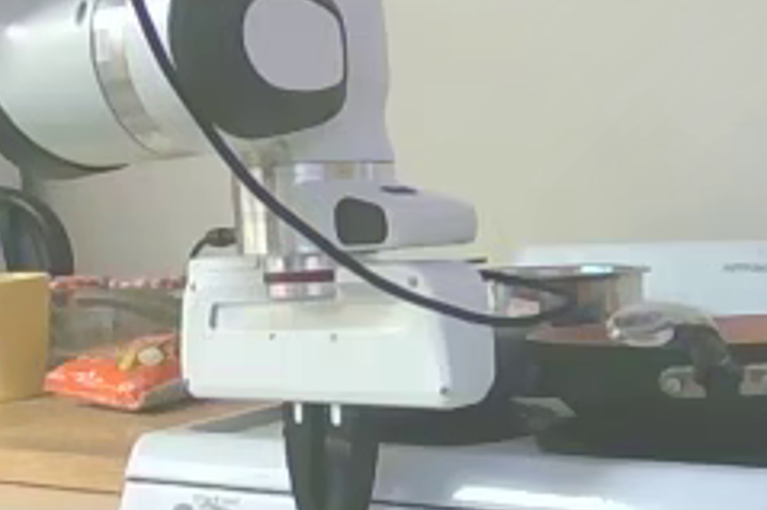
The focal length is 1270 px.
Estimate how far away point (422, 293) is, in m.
0.614
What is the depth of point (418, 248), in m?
0.620
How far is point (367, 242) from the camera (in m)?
0.619
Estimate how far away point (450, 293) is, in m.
0.621
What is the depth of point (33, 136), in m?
0.602
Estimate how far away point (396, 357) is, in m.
0.635
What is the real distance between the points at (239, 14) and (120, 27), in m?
0.053
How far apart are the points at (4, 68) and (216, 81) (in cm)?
11.4
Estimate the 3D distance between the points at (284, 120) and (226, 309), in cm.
15.8
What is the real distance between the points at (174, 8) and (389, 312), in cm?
18.0
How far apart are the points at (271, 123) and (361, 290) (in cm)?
10.4
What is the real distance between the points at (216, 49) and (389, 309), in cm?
15.7
